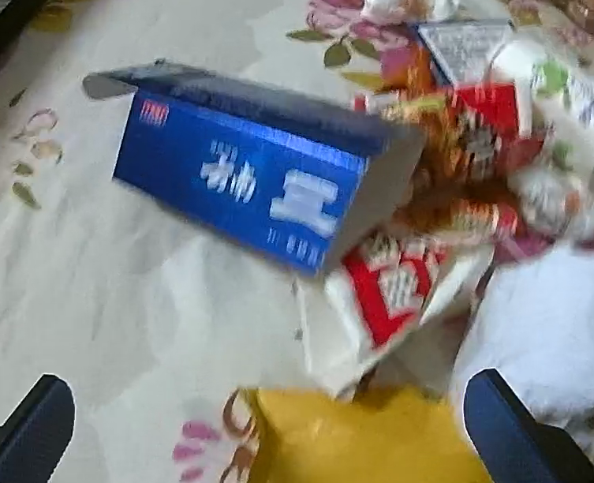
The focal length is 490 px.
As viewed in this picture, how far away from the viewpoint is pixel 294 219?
0.537 feet

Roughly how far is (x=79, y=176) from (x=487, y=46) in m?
0.262

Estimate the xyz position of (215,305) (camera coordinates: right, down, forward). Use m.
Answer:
(-0.034, 0.027, 0.203)

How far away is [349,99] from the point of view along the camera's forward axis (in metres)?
0.270

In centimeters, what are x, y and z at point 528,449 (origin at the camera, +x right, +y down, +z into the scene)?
(4.5, 4.0, 8.0)

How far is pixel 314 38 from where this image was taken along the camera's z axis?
291 mm

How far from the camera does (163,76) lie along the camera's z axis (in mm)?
213

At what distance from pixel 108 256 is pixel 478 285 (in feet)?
0.517

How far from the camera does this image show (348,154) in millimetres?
156

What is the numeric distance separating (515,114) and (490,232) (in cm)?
7.0

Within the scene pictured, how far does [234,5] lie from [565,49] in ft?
0.879

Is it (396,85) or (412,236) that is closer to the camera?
(412,236)

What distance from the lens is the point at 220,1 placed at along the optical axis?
0.298 metres

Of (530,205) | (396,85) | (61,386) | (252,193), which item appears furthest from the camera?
(396,85)

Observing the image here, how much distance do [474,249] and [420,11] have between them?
0.618ft

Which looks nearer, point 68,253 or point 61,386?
point 61,386

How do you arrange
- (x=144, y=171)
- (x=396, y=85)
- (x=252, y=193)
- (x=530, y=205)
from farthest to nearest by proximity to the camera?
(x=396, y=85), (x=530, y=205), (x=144, y=171), (x=252, y=193)

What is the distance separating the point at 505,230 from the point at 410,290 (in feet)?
0.187

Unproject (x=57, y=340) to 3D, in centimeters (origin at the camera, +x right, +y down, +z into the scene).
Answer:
(-10.0, 4.2, 18.4)

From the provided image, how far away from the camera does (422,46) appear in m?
0.277

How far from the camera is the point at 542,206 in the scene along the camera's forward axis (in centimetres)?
22.8

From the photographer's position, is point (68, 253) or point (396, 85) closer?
point (68, 253)

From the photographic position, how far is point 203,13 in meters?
0.290
